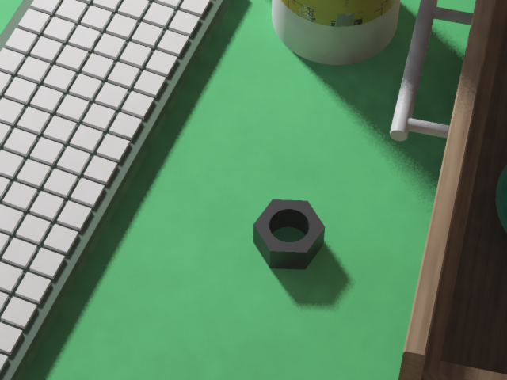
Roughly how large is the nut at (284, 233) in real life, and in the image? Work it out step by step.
Real span ≈ 4.3 cm
Opposite edges: (253, 233), (323, 235)
Span in pixels = √((323 - 253)² + (235 - 233)²) = 70 px
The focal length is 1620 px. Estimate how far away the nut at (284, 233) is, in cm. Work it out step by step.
Depth = focal length · real span / span in pixels = 1620 · 4.3 / 70 = 99.5 cm
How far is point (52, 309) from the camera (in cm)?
97.7
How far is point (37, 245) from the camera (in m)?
1.001
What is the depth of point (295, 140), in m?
1.067
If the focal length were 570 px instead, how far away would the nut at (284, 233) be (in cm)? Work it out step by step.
Depth = focal length · real span / span in pixels = 570 · 4.3 / 70 = 35.0 cm
